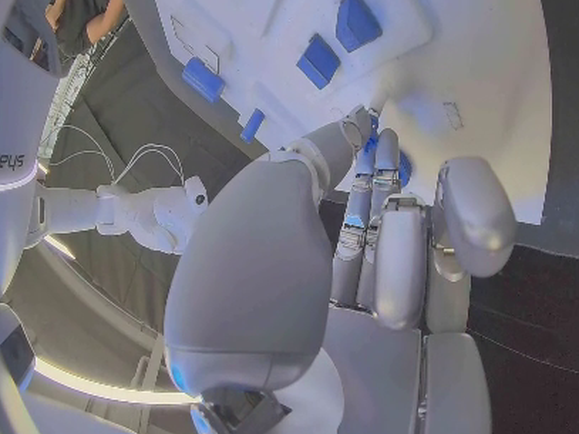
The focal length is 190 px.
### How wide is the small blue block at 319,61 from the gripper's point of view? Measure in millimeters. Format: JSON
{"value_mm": 20}

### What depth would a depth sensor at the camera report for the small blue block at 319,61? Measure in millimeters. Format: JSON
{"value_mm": 106}

